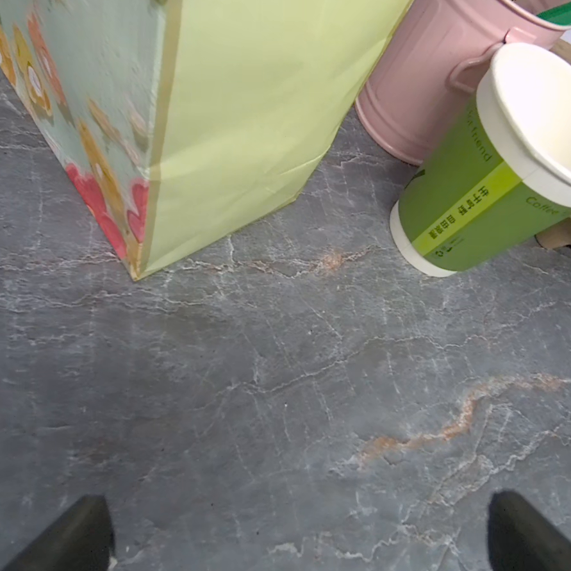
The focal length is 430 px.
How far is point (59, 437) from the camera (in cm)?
17.5
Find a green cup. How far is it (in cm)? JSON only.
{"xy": [533, 155], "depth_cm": 18.9}
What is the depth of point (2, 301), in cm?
18.8
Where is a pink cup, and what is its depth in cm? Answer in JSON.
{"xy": [460, 18], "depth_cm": 24.4}
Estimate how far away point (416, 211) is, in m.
0.262
